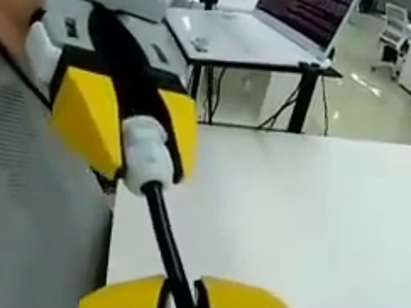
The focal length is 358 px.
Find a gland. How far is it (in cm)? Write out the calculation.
Position in the image: (144, 158)
Edge pixels: (124, 156), (170, 154)
Size in the image = sqrt((170 - 124)^2 + (156 - 154)^2) = 46 px
True size ≈ 1.8 cm
Distance = focal length * true size / size in the image = 358 * 1.8 / 46 = 14.0 cm
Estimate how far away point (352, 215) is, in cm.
47.1
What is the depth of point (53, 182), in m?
0.316
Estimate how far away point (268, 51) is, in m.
0.611
